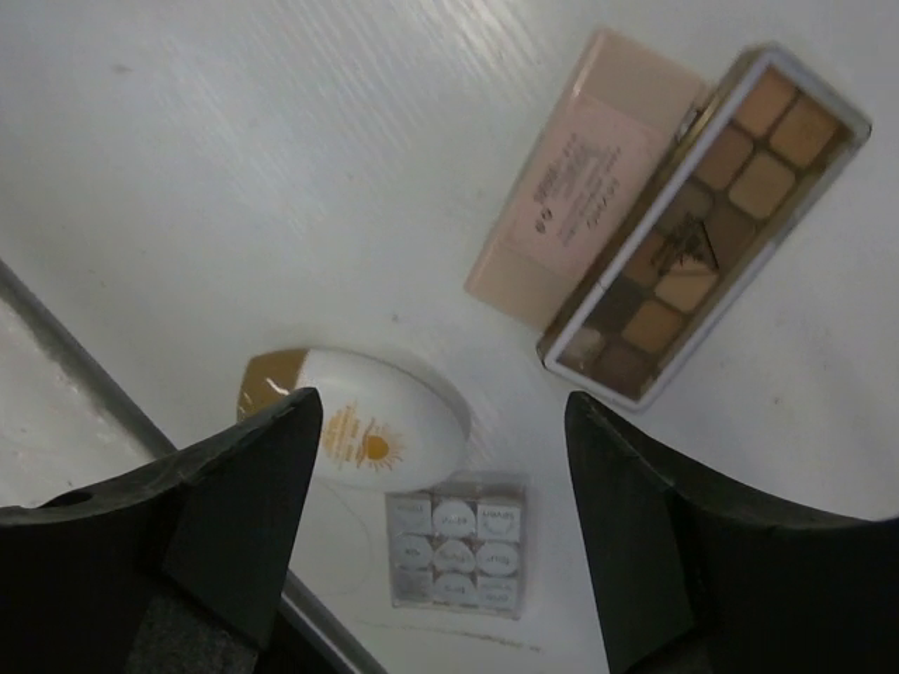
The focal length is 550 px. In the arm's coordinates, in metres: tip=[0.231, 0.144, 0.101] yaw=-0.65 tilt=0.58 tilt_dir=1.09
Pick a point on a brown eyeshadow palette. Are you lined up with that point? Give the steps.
Brown eyeshadow palette: pixel (776, 134)
Where the gripper would land: (473, 318)
Gap right in the picture: about 0.103 m
Gap up in the picture: about 0.072 m
Picture right, in the arm's axes = (cos(yaw), sin(yaw)) = (cos(-0.65), sin(-0.65)) = (0.796, -0.605)
Picture up, in the arm's axes = (-sin(yaw), cos(yaw)) = (0.605, 0.796)
Move = gap right * picture right + gap up * picture up = 0.103 * (0.796, -0.605) + 0.072 * (0.605, 0.796) = (0.126, -0.005) m
Goal = tip + move = (0.231, 0.144) + (0.126, -0.005) = (0.357, 0.139) m
Distance to move = sqrt(0.126^2 + (-0.005)^2) = 0.126 m
Lined up (within 0.02 m)? 0.126 >= 0.02, so no
